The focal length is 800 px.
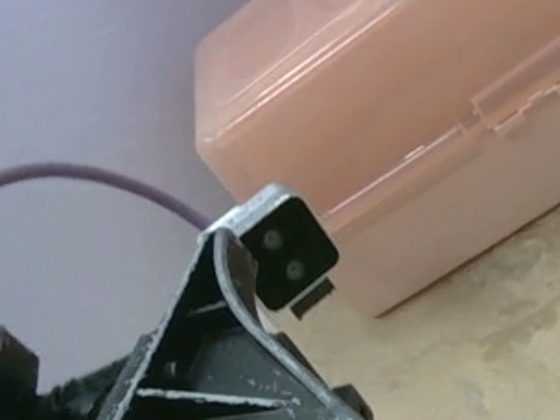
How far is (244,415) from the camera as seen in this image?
0.756ft

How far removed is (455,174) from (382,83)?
0.082 m

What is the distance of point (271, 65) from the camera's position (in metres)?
0.542

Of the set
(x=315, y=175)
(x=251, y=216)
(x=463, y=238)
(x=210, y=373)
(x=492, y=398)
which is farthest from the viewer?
(x=463, y=238)

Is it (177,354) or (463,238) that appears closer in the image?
(177,354)

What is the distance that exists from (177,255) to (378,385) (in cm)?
25.3

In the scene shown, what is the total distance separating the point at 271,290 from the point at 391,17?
231 mm

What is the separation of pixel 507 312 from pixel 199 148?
241mm

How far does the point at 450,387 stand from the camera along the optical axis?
0.537m

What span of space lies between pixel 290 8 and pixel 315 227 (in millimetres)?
287

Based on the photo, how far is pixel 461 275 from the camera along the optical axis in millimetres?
608

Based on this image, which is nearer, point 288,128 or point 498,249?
point 288,128

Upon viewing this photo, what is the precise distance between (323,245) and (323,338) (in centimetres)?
33.5

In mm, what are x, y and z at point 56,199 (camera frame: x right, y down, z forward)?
(-186, -7, 690)

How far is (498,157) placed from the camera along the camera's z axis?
542 millimetres

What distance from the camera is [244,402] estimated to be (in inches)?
9.01

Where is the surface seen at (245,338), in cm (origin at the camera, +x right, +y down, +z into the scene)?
(-1.1, 4.1, 25.7)

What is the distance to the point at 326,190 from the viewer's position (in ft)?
1.818

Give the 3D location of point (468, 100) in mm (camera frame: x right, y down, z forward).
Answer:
(124, -71, 524)

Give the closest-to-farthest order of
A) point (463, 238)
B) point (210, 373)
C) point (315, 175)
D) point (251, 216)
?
point (210, 373) → point (251, 216) → point (315, 175) → point (463, 238)

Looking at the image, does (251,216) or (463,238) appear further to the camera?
(463,238)

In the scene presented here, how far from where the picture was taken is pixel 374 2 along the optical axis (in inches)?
20.11

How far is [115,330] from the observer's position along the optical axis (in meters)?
0.731
